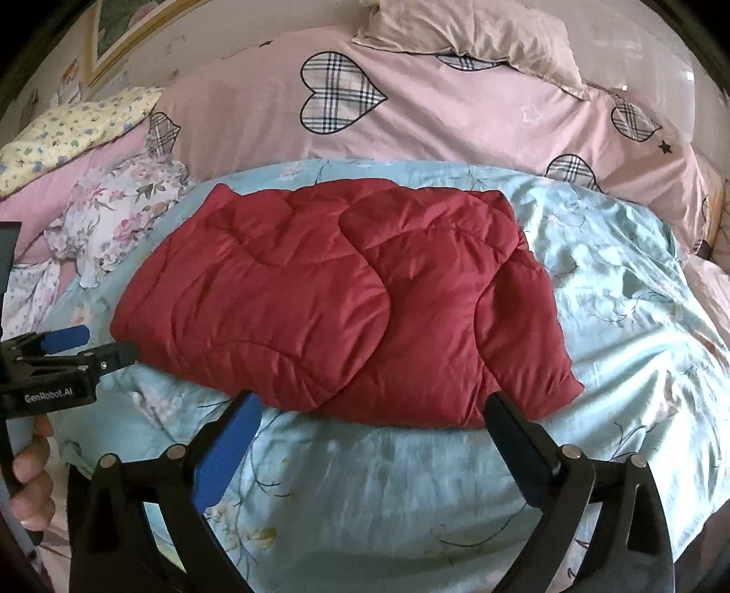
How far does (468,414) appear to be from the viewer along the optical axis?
170mm

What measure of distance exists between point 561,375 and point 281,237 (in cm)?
26.8

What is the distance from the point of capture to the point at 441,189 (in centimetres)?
31.5

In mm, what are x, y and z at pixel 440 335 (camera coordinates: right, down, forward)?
(46, 16, 182)

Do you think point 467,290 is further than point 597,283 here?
No

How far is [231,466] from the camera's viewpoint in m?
0.078

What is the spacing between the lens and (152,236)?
51.7cm

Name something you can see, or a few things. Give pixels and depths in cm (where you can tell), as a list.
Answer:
- yellow floral pillow (77, 132)
- flowered white cloth (119, 214)
- red quilted jacket (337, 305): 20.2 cm
- bedspread (410, 492): 17.0 cm
- beige pillow (470, 41)

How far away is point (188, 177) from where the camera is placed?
63.8 cm

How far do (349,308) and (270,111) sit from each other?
0.591 metres

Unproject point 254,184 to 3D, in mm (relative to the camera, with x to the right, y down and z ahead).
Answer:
(-270, -298, 569)

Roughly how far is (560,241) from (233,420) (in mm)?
496

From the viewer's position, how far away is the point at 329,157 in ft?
1.924

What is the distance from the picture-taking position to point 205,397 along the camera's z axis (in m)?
0.251

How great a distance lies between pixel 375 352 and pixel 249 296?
0.113 metres

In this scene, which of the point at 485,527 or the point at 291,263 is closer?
the point at 485,527

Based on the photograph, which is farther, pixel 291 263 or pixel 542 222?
pixel 542 222

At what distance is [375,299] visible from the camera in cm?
20.8
